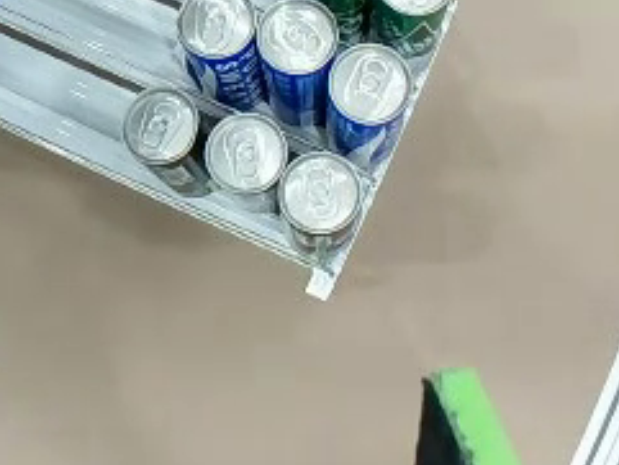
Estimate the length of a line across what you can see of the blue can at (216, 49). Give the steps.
True span ≈ 4.4 cm
Edges: (186, 53), (255, 44)
Apparent span = sqrt((255 - 186)^2 + (53 - 44)^2) = 70 px
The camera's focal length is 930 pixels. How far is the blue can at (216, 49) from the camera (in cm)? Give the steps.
Distance from the camera = focal length * true span / apparent span = 930 * 4.4 / 70 = 58.5 cm
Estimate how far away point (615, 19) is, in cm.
68.6
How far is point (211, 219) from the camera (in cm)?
68.5
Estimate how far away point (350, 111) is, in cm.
55.5
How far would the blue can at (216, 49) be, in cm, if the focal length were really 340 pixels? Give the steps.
Distance from the camera = focal length * true span / apparent span = 340 * 4.4 / 70 = 21.4 cm
